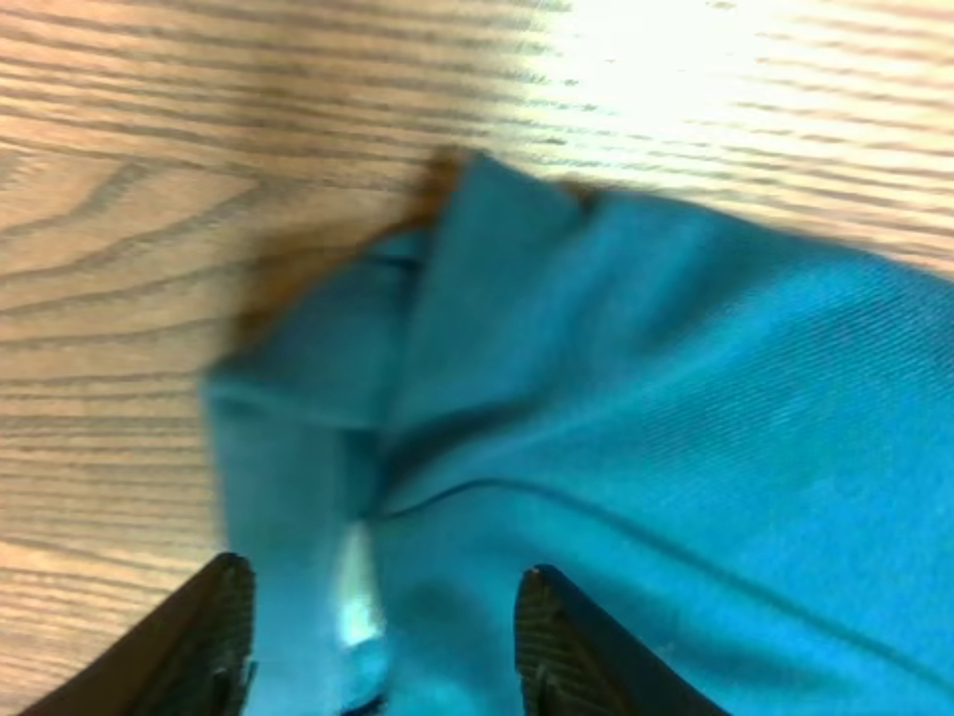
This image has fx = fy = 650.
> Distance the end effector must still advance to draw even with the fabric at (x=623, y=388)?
Around 2.8 inches forward.
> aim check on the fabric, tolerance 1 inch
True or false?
False.
